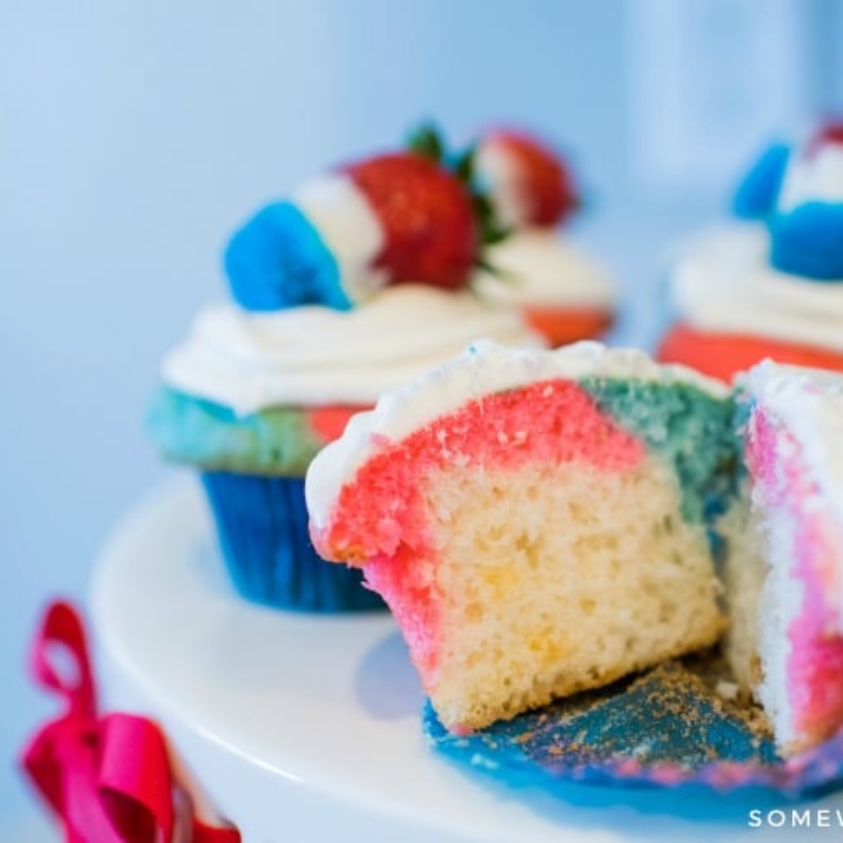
Tell me how far into the scene the blue cupcake liner at (719, 739) sits, measured from the camera. (Unit: centimeters) -> roughly 26.4 centimetres
Grasp planning: width of the whole cupcake in background at (321, 349) (centimeters)? -> roughly 7.8 centimetres
Can you estimate how long the white frosting swirl at (331, 348) is (centimeters)? -> roughly 6.1 centimetres
Please report the distance between the lens and the strawberry with green leaf at (366, 231). (Unit: centimeters) -> roughly 32.5 centimetres
